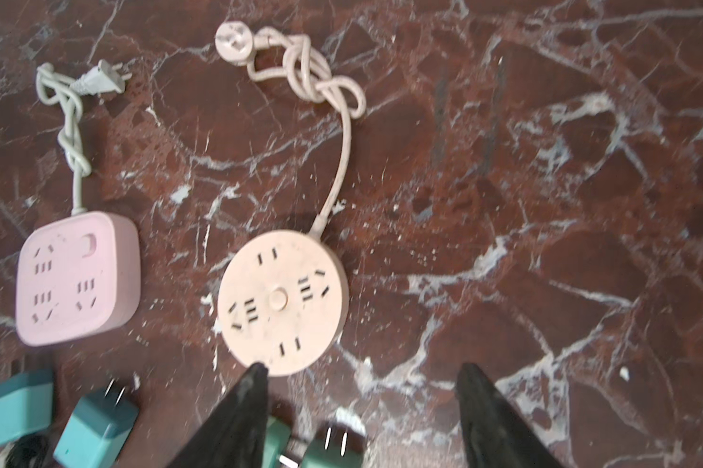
Which way is the green plug at pixel x=332, y=452 from the gripper, left or right? Answer: Hmm, left.
How far ahead along the tool axis is the round socket disc at pixel x=282, y=306 from the TCP? Answer: Approx. 12.3 cm.
which direction should the robot hand go, and how much, to face the teal plugs at pixel x=94, y=429 straight on Answer: Move the gripper 20.4 cm left and 17.9 cm down.
Would moving the gripper 5 cm in its pointing direction leave it still before the teal plugs at pixel x=94, y=429? Answer: yep
What is the lateral distance, with direction, from the gripper tips to the round socket disc at pixel x=282, y=306? Answer: Something like 5.6 cm left.
Determine, in the wrist camera frame, whether the TCP must shift up or down to point straight at the green plug at pixel x=332, y=452. Answer: Move down in the image.
